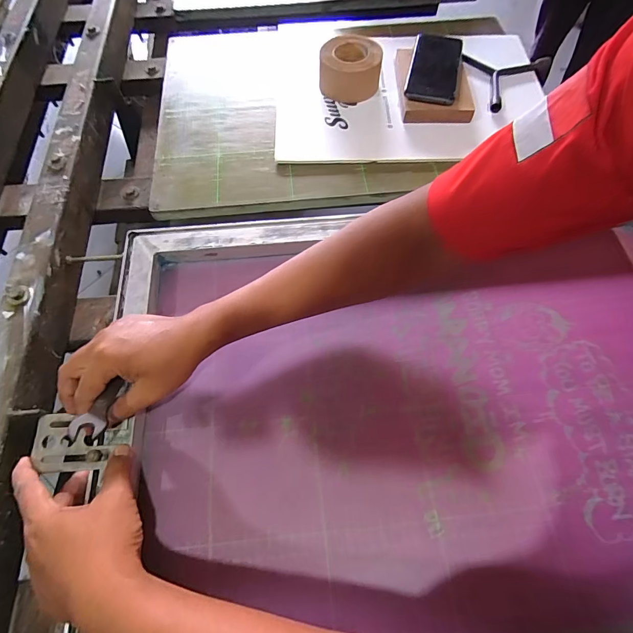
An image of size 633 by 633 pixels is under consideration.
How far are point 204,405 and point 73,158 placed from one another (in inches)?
14.55

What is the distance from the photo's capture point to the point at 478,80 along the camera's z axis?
0.585 metres

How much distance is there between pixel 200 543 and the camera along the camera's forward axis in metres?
0.324

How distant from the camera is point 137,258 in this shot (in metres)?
0.426

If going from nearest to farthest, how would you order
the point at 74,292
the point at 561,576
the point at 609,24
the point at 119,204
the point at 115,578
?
the point at 115,578, the point at 561,576, the point at 74,292, the point at 119,204, the point at 609,24

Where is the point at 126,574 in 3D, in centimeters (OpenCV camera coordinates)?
(-12.6, 17.1, 24.4)

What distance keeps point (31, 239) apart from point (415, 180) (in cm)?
47.8

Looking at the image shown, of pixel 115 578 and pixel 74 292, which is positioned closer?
pixel 115 578

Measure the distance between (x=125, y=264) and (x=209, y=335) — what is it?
174 mm

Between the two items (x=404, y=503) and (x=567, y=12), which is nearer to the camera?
(x=404, y=503)

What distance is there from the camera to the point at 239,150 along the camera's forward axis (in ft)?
1.755

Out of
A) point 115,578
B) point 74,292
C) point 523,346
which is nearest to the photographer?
point 115,578

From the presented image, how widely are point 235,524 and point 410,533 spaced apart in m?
0.157

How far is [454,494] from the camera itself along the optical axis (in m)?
0.341

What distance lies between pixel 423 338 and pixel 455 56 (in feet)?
1.480

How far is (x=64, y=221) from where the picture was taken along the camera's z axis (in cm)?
43.9

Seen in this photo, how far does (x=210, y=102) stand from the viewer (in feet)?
1.896

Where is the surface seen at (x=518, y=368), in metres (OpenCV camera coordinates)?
(0.215, 0.055, 0.392)

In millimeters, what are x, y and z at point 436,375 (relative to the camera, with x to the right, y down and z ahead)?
(127, 62, 390)

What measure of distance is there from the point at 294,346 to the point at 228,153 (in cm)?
31.6

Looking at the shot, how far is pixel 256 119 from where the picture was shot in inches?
22.10

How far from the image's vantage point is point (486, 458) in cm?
35.5

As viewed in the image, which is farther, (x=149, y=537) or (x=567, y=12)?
(x=567, y=12)
